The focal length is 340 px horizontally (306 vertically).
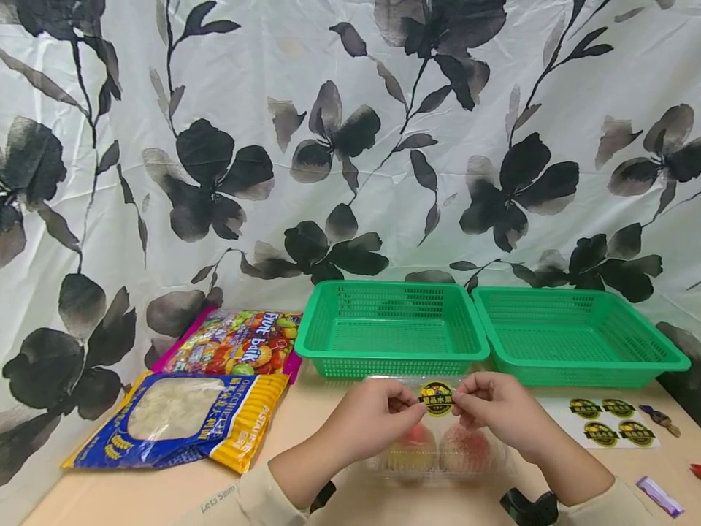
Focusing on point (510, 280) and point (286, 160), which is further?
point (510, 280)

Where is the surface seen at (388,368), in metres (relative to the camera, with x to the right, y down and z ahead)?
(0.070, 0.213, 0.615)

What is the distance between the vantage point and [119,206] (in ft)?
1.74

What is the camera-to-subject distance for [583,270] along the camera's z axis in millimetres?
729

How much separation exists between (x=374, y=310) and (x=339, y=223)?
264 mm

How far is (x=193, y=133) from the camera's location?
1.947ft

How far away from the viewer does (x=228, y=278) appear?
80.5 cm

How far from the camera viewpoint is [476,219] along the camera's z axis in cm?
68.2

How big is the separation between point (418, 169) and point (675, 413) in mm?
681

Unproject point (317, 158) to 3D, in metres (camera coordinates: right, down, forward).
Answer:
(-0.054, -0.199, 0.597)

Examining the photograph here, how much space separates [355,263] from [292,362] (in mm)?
262

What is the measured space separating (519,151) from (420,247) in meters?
0.28

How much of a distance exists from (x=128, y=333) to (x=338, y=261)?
39.2 centimetres

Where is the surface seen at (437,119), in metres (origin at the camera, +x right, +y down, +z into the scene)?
(0.151, -0.276, 0.577)

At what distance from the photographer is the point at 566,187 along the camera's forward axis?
2.021 ft

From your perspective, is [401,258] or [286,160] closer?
[286,160]

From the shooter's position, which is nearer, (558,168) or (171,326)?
(558,168)

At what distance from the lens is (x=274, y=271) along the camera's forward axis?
77.2cm

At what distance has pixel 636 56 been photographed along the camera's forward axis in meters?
0.49

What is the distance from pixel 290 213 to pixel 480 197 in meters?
0.37

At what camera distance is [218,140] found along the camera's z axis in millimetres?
624
